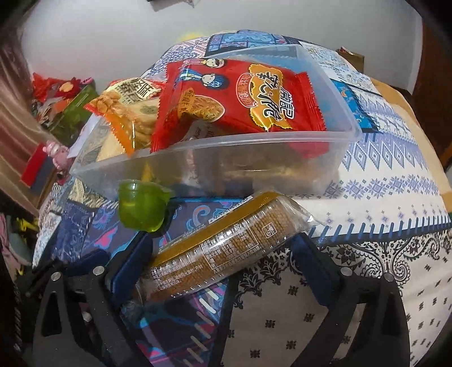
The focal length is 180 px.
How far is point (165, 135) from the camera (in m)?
0.091
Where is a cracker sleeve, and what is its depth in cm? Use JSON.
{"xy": [220, 248], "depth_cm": 9.5}
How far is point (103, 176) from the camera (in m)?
0.140
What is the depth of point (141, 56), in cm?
97.6
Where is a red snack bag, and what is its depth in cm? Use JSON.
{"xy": [240, 102], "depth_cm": 9.3}
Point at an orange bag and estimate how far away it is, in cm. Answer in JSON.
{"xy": [124, 112], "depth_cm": 11.4}
